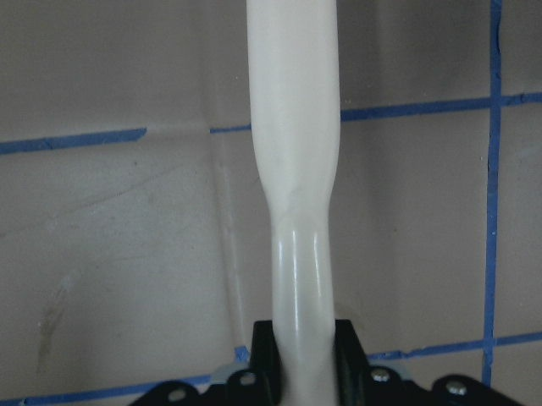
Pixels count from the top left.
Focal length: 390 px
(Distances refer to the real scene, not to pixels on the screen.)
Operator: Kindly provide the distance between pixel x=167, y=262 and pixel x=504, y=366.
Robot: approx 35.6 centimetres
Operator: Distance of pixel x=167, y=262 from the lens?
Robot: 35.9 centimetres, roughly.
Operator: I need to know which is nearer the camera, pixel x=300, y=165 or pixel x=178, y=297.
Robot: Closer: pixel x=300, y=165
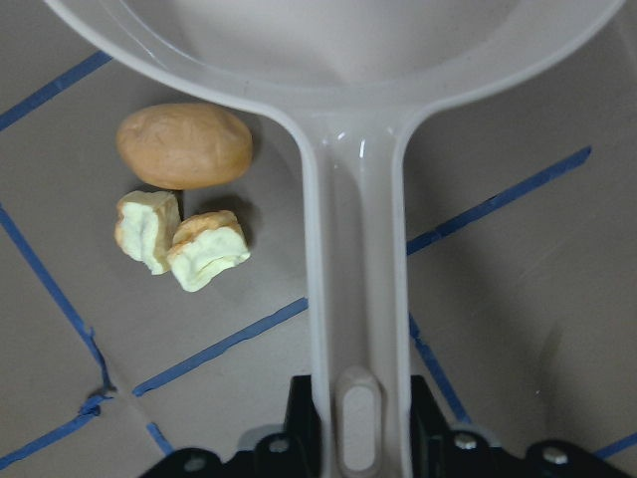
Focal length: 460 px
Operator: Kindly provide the distance between pixel x=455, y=355 and pixel x=21, y=396.
Robot: approx 37.1 centimetres
Operator: Distance of pixel x=528, y=400 from the lens?
Robot: 38.3 centimetres, roughly.
Operator: I need to know which is nearer the camera, pixel x=21, y=396 or pixel x=219, y=216.
Robot: Closer: pixel x=219, y=216
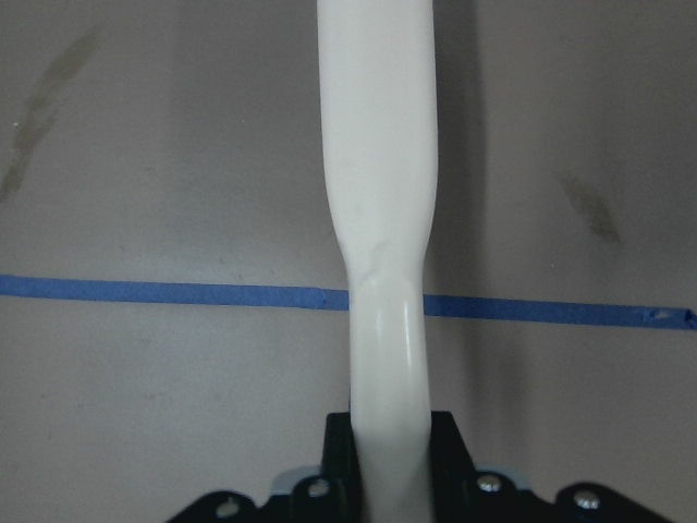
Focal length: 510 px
Operator: Kindly provide the distance between pixel x=242, y=409 and pixel x=194, y=208.
Robot: approx 10.1 centimetres
Operator: Distance of pixel x=266, y=215 from the lens?
Robot: 24.5 centimetres, roughly.
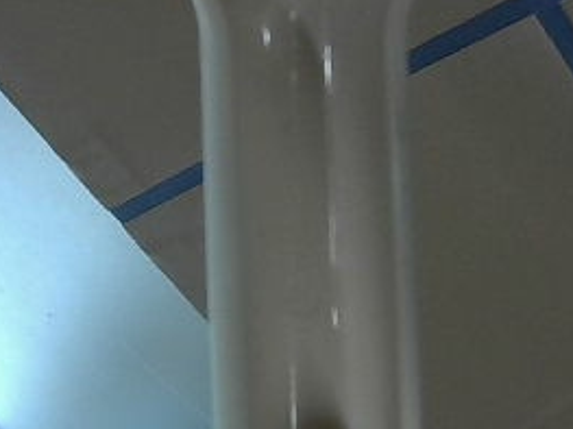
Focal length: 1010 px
Operator: Kindly provide the distance between pixel x=528, y=35 and pixel x=506, y=83.
Robot: approx 2.3 centimetres
Operator: Distance of pixel x=528, y=35 from the lens?
Robot: 39.6 centimetres, roughly.
